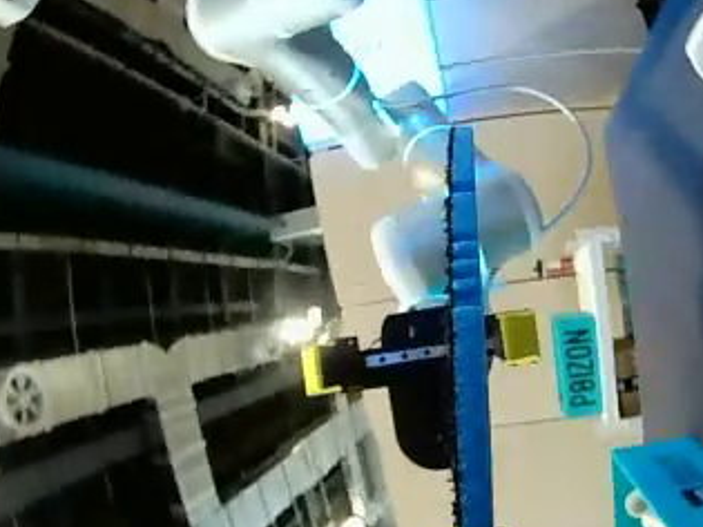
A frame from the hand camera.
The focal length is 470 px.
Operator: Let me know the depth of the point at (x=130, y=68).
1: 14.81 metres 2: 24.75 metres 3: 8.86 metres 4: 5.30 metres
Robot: 4
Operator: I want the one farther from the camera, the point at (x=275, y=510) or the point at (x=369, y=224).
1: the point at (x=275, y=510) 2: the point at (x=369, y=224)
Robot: 1
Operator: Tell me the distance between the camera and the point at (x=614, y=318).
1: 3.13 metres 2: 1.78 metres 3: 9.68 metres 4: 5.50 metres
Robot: 2
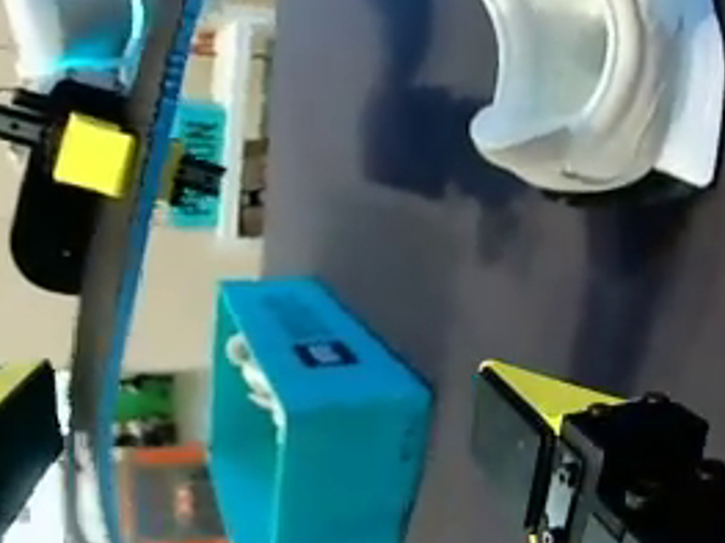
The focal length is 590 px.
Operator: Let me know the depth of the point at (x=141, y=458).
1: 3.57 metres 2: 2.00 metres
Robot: 1
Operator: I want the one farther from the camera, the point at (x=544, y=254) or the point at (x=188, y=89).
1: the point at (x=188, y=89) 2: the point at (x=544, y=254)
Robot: 1
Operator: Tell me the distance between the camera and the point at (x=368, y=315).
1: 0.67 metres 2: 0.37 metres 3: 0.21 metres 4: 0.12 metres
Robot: 1
